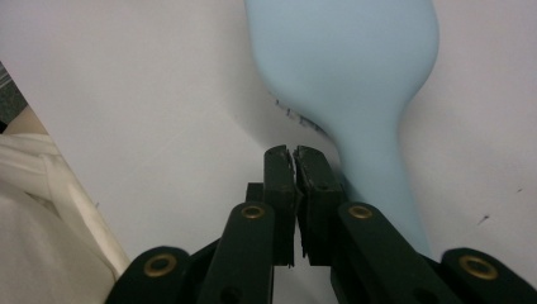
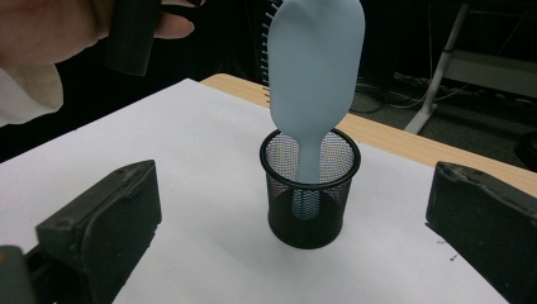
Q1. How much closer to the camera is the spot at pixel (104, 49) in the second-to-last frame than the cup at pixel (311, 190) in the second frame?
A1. 57 millimetres

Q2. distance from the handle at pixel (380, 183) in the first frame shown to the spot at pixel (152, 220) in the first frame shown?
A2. Around 99 millimetres

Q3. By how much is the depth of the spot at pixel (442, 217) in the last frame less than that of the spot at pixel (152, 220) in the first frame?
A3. 45 millimetres

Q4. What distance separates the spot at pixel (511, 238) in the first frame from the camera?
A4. Around 105 millimetres

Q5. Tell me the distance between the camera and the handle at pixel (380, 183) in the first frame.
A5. Around 93 millimetres

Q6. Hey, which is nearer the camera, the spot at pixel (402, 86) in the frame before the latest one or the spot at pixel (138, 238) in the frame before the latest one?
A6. The spot at pixel (402, 86) in the frame before the latest one

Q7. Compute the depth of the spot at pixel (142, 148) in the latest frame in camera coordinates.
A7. Around 421 millimetres

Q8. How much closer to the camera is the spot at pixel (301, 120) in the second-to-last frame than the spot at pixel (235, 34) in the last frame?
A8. 1332 millimetres

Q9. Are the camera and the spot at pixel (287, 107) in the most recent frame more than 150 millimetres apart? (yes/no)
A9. Yes

